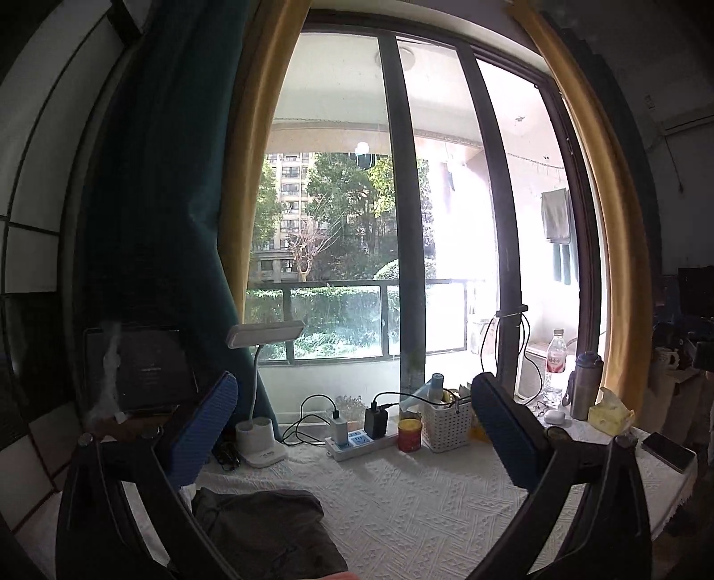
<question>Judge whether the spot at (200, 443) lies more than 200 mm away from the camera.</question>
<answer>nope</answer>
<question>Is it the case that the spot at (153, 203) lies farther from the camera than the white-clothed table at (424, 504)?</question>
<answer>yep</answer>
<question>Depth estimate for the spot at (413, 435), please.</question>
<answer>about 542 mm</answer>
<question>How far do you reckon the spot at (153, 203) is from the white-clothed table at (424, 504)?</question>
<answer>about 760 mm</answer>
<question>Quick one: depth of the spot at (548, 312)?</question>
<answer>about 1785 mm</answer>
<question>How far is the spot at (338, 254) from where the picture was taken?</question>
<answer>about 709 mm</answer>
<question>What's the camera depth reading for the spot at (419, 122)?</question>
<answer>about 705 mm</answer>
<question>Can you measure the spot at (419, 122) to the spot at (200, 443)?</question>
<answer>about 898 mm</answer>
